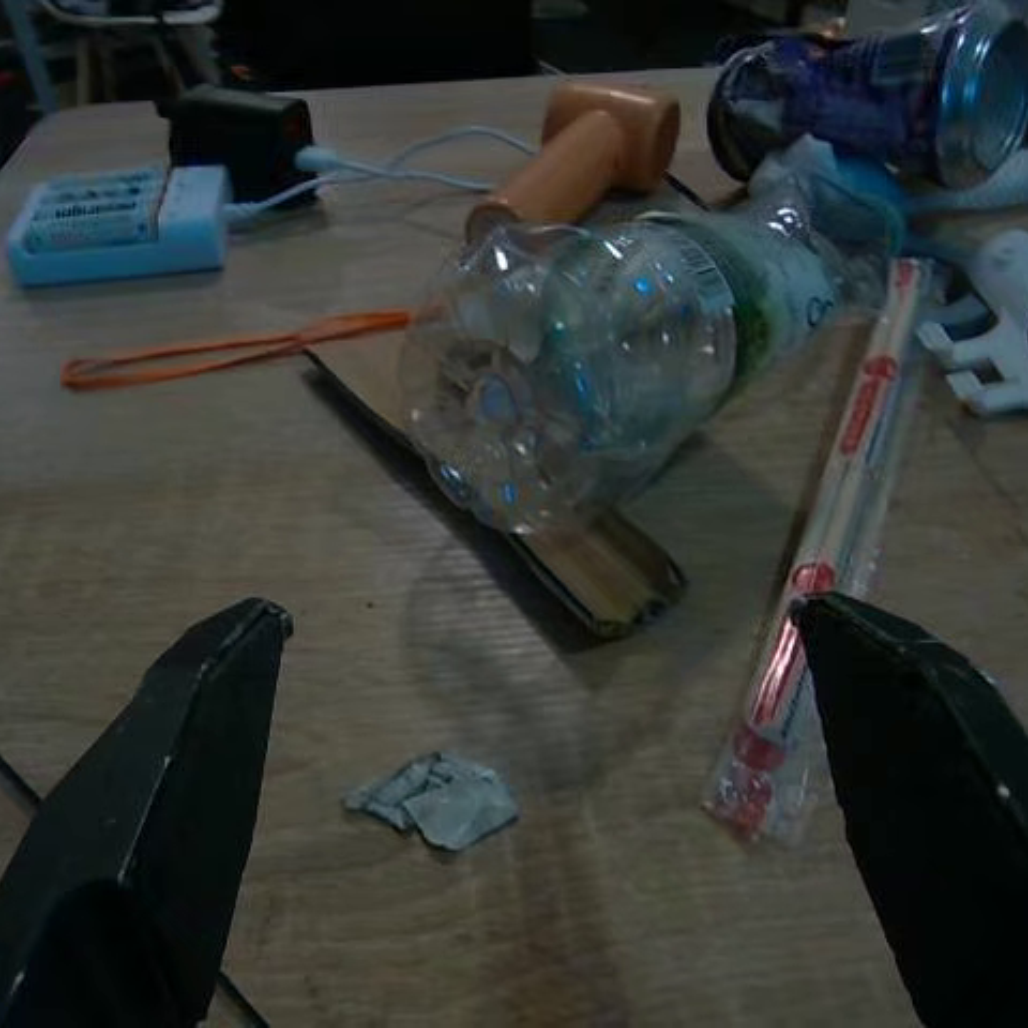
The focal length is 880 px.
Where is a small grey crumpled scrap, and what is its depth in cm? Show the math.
Location: (431, 797)
Opposite edges: (418, 836), (455, 754)
Span in the image = sqrt((455 - 418)^2 + (836 - 754)^2) = 90 px
True span: about 2.0 cm
Distance = focal length * true span / span in the image = 880 * 2.0 / 90 = 19.6 cm
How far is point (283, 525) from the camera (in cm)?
25.2
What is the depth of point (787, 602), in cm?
22.1
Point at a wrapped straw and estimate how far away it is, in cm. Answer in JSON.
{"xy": [838, 515], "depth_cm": 24.3}
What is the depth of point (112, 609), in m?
0.229
